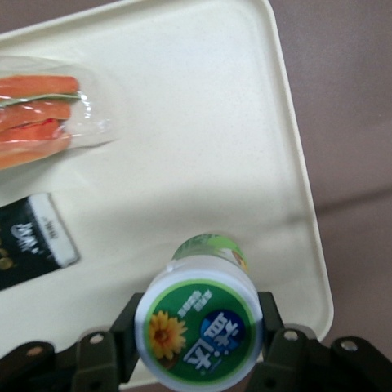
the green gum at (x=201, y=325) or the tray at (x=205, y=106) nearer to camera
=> green gum
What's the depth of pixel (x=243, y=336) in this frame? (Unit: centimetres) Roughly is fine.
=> 12
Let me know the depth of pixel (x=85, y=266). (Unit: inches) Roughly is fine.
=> 10
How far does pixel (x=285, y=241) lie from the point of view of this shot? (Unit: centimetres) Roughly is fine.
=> 22
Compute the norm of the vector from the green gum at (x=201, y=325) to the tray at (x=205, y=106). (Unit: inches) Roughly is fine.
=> 6
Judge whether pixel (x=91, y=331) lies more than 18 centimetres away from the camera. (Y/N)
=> N
